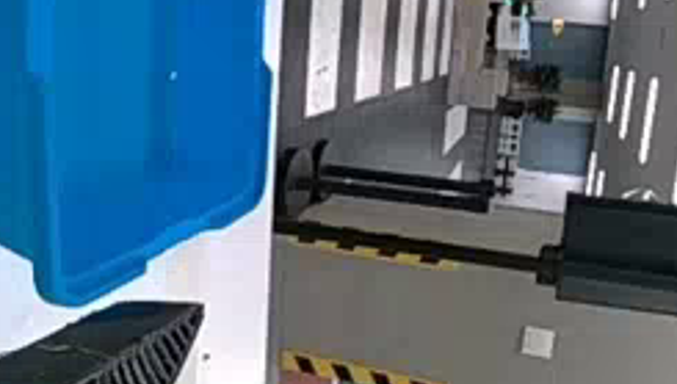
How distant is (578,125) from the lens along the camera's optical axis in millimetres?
10473

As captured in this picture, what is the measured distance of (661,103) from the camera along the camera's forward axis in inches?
273.67

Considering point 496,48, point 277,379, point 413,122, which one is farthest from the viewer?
point 496,48

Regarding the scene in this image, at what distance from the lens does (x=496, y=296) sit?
2545 millimetres

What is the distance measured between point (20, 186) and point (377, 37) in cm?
354.5

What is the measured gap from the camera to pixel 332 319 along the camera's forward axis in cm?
281.6

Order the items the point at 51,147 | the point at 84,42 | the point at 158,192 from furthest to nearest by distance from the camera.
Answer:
1. the point at 158,192
2. the point at 84,42
3. the point at 51,147

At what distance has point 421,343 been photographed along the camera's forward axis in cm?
269.8

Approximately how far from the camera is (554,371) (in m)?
2.526

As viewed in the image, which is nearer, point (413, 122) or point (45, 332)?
point (45, 332)

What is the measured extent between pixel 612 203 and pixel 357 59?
2017mm

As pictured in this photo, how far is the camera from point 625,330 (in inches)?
94.13

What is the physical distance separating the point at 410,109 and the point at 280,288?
2.573 m

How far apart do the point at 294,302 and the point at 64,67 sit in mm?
2531

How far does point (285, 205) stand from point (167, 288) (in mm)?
2150

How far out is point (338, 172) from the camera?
3.030 meters

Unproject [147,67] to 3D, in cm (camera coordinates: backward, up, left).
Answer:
(-48.1, 9.8, 14.6)

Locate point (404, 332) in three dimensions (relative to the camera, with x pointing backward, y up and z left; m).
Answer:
(-2.713, -0.624, -0.303)

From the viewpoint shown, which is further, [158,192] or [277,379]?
[277,379]

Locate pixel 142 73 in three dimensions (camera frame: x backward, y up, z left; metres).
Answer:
(-0.475, 0.092, 0.148)

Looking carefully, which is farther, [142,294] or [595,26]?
[595,26]

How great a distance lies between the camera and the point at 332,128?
10.537 feet

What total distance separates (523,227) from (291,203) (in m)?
1.131
